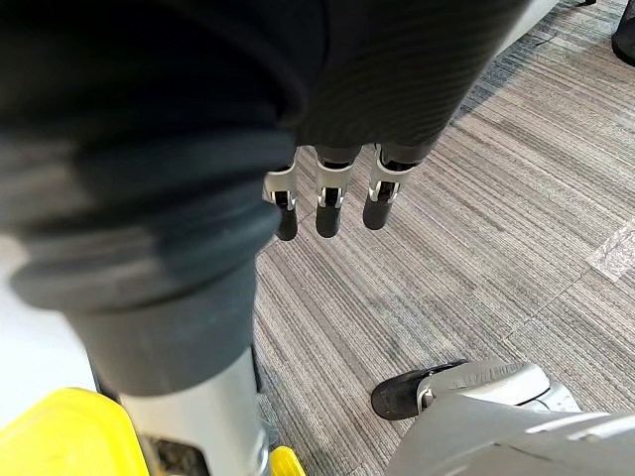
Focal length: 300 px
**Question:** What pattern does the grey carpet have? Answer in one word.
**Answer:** Striped

**Question:** Now determine: pixel 378,221 or the carpet at 476,198, which is farther from the camera?
**Answer:** the carpet at 476,198

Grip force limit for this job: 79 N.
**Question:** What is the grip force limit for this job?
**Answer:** The grip force limit is 79 N.

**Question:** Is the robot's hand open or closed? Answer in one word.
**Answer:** Open

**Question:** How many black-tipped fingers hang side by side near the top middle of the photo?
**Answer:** There are three black-tipped fingers side by side.

